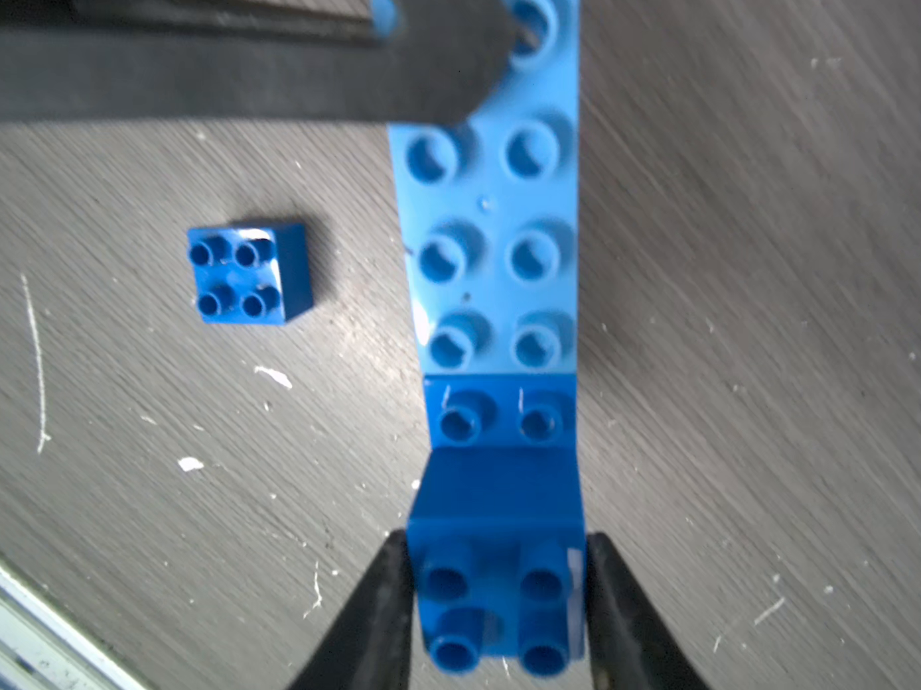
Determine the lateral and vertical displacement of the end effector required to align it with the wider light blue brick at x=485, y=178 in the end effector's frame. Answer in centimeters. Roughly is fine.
Left: 1 cm, up: 7 cm.
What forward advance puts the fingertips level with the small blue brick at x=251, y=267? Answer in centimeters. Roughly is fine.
About 7 cm.
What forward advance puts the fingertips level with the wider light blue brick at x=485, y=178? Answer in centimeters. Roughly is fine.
About 1 cm.
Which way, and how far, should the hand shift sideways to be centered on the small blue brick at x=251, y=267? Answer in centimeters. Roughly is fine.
Left: 9 cm.
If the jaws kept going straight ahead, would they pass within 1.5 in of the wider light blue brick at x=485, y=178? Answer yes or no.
No.
